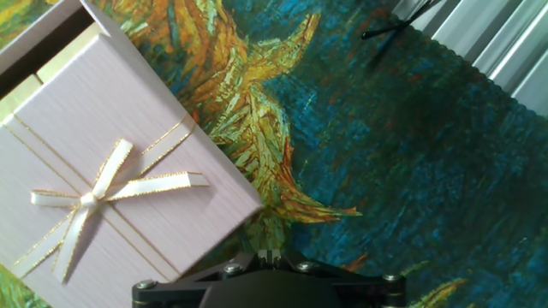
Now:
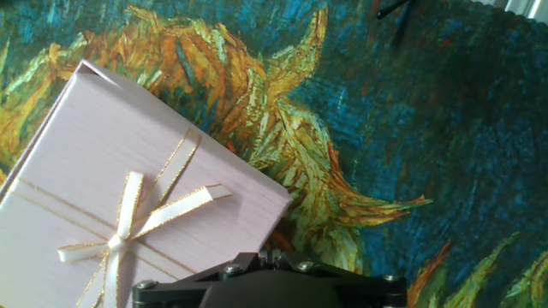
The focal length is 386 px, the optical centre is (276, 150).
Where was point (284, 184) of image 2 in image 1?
[235, 164]
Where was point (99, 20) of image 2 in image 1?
out of view
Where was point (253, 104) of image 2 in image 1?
[227, 82]
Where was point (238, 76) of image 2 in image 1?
[220, 51]
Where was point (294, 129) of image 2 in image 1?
[259, 117]
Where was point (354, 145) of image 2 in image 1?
[310, 146]
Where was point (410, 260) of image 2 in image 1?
[328, 261]
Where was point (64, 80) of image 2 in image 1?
[47, 4]
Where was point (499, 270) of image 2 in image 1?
hidden
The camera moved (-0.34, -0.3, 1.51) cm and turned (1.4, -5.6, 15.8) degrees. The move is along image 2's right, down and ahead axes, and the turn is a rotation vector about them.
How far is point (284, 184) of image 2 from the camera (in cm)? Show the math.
Same point in image 1: (235, 164)
Lens distortion: small
Without the rotation = (235, 164) rotated by (-1.4, 5.6, -15.8) degrees = (279, 179)
Shift in x = 279 − 284 = -5 px, too small to triangulate
Depth ≈ 30.9 cm
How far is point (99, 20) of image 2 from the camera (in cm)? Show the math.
Same point in image 1: out of view, so can't triangulate
Depth ≈ 35.8 cm
